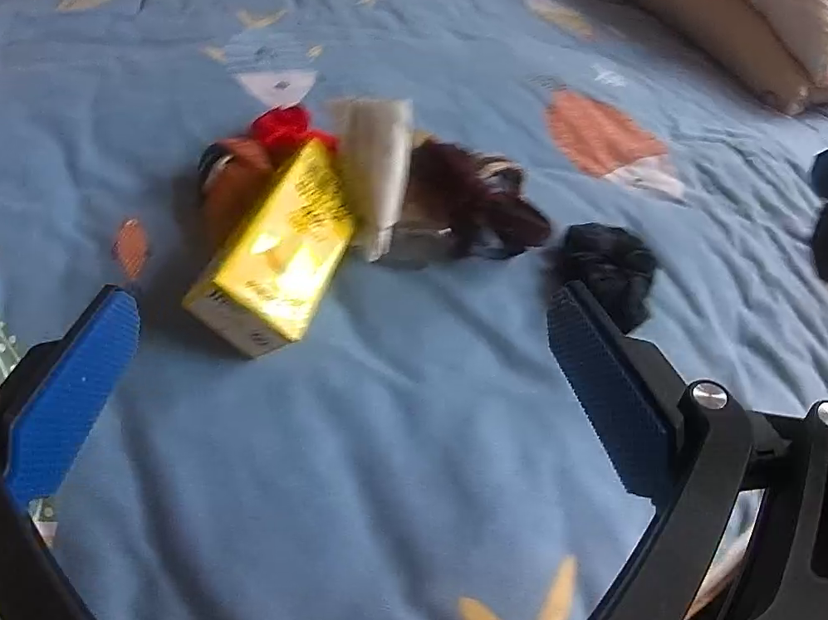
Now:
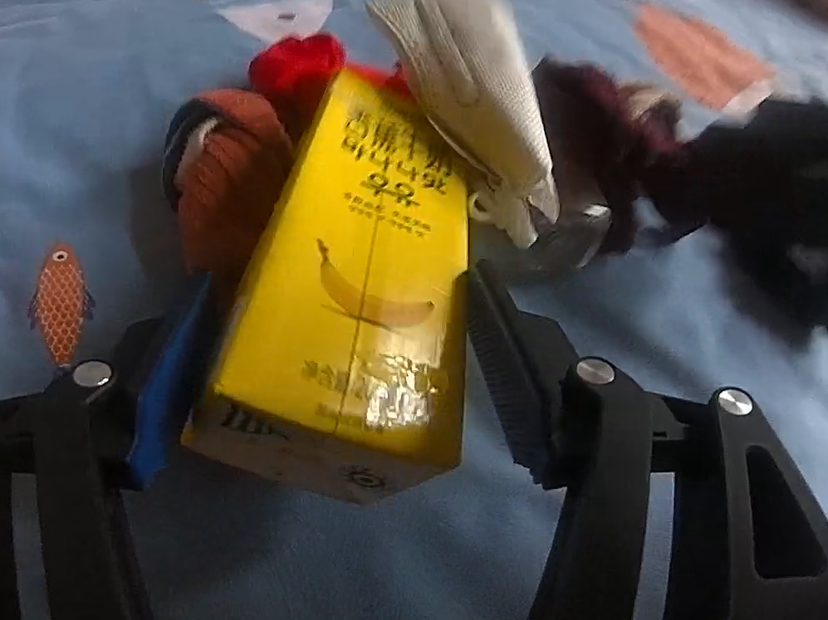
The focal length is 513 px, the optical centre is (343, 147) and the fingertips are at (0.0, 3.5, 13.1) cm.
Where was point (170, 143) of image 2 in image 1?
[201, 167]
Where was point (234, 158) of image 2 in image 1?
[239, 181]
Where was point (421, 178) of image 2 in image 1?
[333, 212]
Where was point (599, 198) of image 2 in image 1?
[448, 225]
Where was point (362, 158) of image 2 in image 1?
[303, 196]
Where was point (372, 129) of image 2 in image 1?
[316, 179]
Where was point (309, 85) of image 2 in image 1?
[286, 144]
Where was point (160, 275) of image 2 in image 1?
[191, 239]
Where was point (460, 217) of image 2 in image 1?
[345, 237]
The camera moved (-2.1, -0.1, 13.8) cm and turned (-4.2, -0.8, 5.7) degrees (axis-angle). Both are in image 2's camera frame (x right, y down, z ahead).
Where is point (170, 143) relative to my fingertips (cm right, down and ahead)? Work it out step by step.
Same point in image 1: (201, 167)
Lens distortion: small
Corrected for the turn = (201, 167) rotated by (4.2, 0.8, -5.7) degrees = (210, 143)
Disparity in x = 210 − 170 = 40 px
Pixels from centre = 210 − 343 = -133 px
Depth = (focal length × move right − pixels from centre × move ahead) ÷ disparity = (513 × (-2.1) − (-133) × 13.8) ÷ 40 = (-1077.3 − (-1835.4)) ÷ 40 = 758.1 ÷ 40 = 19.0 cm
Right of the camera ≈ -6.7 cm
Down from the camera ≈ -0.2 cm
Offset = (right, down, depth) − fingertips = (-6.7, -0.2, 19.0) − (0.0, 3.5, 13.1) = (-6.7, -3.7, 5.9) cm
Is that point where the fingertips would close? no
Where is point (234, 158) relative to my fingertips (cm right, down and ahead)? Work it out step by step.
Same point in image 1: (239, 181)
Lens distortion: too large to triangulate
Depth by eye ≈ 16.5 cm
Right of the camera = (x − centre x) × depth ÷ focal length = (234 − 343) × 16.5 ÷ 513 = -3.5 cm
Down from the camera = (y − centre y) × depth ÷ focal length = (158 − 147) × 16.5 ÷ 513 = 0.4 cm
Offset = (right, down, depth) − fingertips = (-3.5, 0.4, 16.5) − (0.0, 3.5, 13.1) = (-3.5, -3.1, 3.4) cm
Is that point where the fingertips would close? no
